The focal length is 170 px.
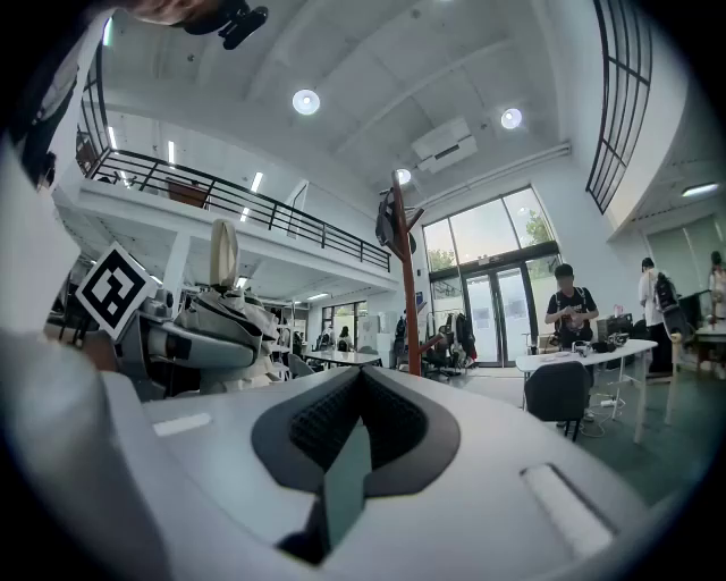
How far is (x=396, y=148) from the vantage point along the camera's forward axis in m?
3.640

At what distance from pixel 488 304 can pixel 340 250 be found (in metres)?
3.831

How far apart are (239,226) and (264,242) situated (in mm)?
509

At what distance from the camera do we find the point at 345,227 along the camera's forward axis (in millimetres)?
4512

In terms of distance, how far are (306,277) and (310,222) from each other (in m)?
1.395

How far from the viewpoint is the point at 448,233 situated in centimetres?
451.3

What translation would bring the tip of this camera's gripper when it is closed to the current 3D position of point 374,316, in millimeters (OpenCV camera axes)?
(332, 906, 5034)

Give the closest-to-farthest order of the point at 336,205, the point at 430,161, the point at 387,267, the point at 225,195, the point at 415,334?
the point at 415,334
the point at 225,195
the point at 430,161
the point at 336,205
the point at 387,267

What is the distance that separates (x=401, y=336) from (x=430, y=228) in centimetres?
333.4

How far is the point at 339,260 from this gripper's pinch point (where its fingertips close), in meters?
3.764

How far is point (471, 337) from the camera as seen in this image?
3295 mm

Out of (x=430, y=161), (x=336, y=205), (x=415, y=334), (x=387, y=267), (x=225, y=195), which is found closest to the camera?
(x=415, y=334)

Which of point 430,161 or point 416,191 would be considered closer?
point 430,161

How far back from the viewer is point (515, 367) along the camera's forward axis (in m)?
2.785

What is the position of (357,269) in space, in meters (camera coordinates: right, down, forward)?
(-0.156, -0.370, 4.179)

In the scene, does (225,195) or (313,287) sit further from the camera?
(313,287)

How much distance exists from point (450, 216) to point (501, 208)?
1.436 metres

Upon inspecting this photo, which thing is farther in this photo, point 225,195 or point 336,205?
point 336,205

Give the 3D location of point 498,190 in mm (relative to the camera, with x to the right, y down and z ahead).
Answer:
(3546, -2495, 3494)

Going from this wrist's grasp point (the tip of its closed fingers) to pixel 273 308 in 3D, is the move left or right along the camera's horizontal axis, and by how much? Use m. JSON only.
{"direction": "left", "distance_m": 1.847}

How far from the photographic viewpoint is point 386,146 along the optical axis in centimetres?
362.2

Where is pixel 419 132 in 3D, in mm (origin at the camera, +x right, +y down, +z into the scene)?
(1308, -3632, 3177)

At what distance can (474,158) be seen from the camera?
3.433 meters

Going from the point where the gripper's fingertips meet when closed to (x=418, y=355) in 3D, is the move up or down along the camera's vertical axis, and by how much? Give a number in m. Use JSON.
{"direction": "down", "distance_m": 0.145}

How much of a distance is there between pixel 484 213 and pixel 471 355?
360.6 cm

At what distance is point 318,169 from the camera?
3.910m

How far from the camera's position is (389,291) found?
5.297 meters
